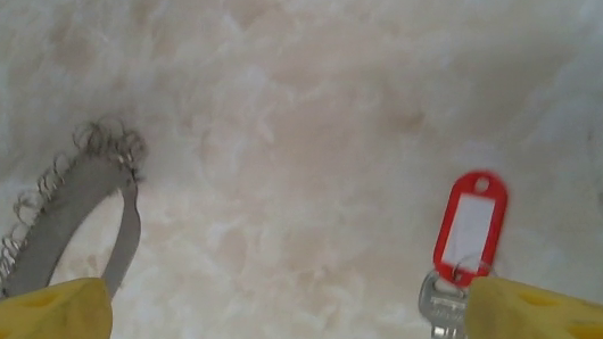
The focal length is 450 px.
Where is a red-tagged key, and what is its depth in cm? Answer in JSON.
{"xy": [471, 228], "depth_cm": 18.4}
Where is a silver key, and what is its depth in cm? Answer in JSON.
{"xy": [443, 308], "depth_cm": 17.9}
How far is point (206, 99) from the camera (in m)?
0.301
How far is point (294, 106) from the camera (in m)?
0.258
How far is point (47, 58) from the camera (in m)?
0.452
